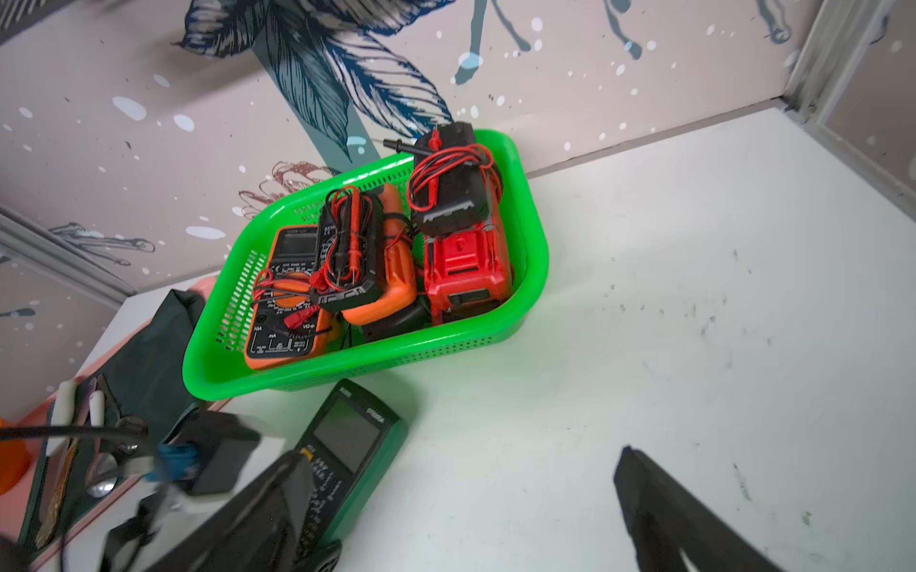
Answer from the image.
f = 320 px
Looking down the gripper's axis, the fingertips are behind the green multimeter at (351,442) by 12.5 centimetres.
For alignment with the green basket at (221,336), the direction of travel is left.
The approach depth from the fingertips to the green basket at (221,336) is about 22.6 centimetres.
